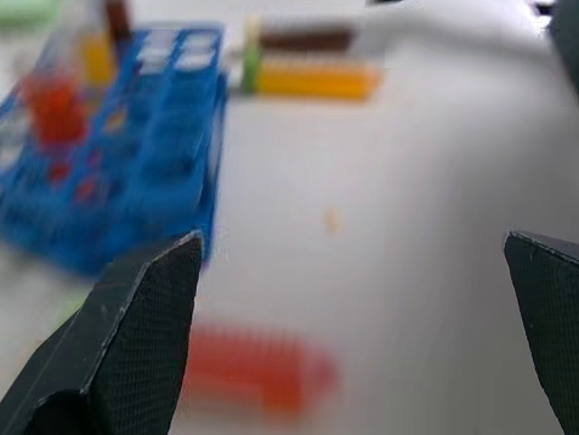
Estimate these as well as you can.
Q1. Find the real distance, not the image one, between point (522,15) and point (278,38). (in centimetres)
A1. 37.1 centimetres

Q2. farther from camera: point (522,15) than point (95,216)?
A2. yes

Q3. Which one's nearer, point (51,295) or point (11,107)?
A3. point (51,295)

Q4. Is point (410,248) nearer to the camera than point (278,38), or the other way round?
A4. point (410,248)

